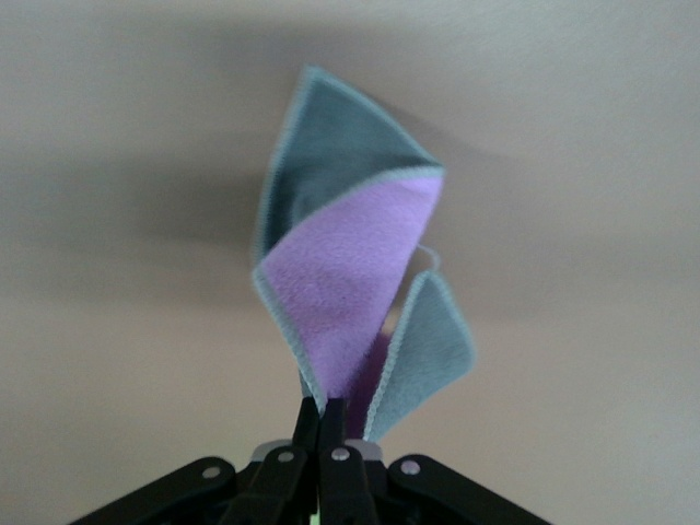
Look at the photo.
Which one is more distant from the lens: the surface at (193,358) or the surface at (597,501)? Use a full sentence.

Of the two, the surface at (193,358) and the surface at (597,501), the farther is the surface at (597,501).

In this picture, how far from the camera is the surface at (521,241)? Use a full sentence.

Along the camera's viewing axis, the surface at (521,241) is 31.0 cm out.

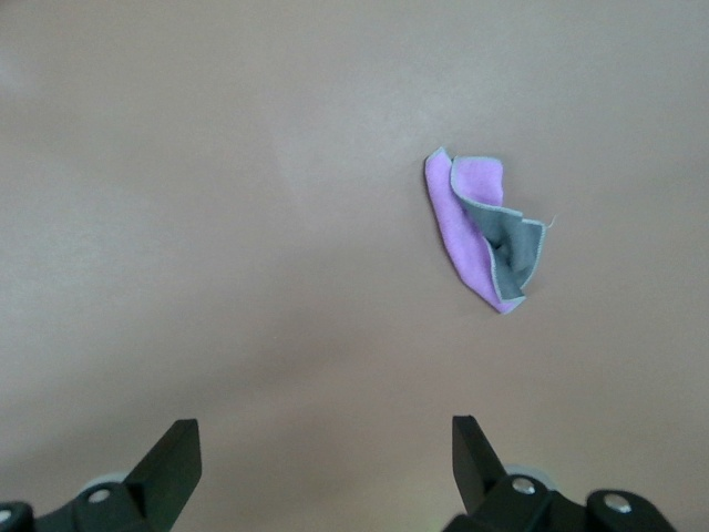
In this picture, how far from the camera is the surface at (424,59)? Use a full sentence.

Along the camera's viewing axis, the surface at (424,59) is 54.5 cm out.

